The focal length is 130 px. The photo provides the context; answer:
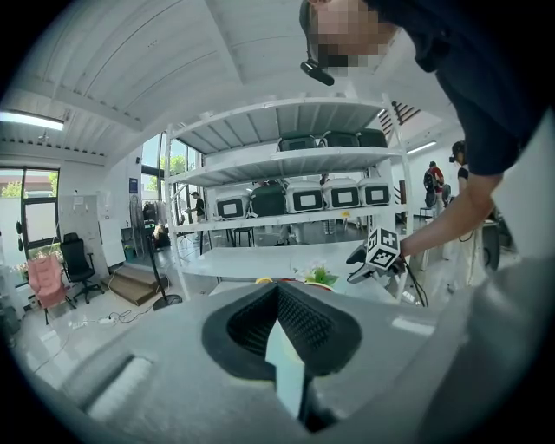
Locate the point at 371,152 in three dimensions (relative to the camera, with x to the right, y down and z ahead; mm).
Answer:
(662, -456, 724)

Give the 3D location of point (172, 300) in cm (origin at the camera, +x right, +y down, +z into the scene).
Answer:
(-140.2, 112.0, 132.3)

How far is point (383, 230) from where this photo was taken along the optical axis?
0.278 m

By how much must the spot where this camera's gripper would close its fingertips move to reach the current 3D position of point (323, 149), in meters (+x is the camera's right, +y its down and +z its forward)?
(0.300, -0.500, 0.653)

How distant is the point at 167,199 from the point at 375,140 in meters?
1.811

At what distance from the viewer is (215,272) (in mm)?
939

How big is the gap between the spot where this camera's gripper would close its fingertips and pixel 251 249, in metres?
1.402

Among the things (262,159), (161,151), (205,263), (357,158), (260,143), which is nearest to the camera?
(262,159)

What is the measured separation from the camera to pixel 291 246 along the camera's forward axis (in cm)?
142.7

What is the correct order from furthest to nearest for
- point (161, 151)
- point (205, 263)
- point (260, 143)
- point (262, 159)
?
1. point (161, 151)
2. point (260, 143)
3. point (205, 263)
4. point (262, 159)

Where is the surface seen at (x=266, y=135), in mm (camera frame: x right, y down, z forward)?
(-93, -883, 1257)

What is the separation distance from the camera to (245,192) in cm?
104.0

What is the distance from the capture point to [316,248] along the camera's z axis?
4.247ft

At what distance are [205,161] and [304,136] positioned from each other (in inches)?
49.96

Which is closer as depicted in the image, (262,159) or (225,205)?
(262,159)

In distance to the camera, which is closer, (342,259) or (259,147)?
(342,259)

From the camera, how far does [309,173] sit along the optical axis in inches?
53.03

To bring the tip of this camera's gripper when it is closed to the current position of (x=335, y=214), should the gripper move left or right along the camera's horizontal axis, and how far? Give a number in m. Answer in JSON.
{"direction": "right", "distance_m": 0.379}

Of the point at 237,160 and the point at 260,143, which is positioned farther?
the point at 260,143

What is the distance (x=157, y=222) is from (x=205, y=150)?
378.7cm

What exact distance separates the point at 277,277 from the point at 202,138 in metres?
1.415

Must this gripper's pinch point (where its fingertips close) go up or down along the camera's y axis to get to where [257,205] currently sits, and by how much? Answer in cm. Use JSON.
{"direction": "up", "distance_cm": 15.8}

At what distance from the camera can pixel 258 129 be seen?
3.669 feet

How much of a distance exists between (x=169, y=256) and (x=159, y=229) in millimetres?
1506

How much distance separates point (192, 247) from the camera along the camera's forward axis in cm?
346.5

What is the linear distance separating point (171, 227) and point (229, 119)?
1.031 m

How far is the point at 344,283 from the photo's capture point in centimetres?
63.4
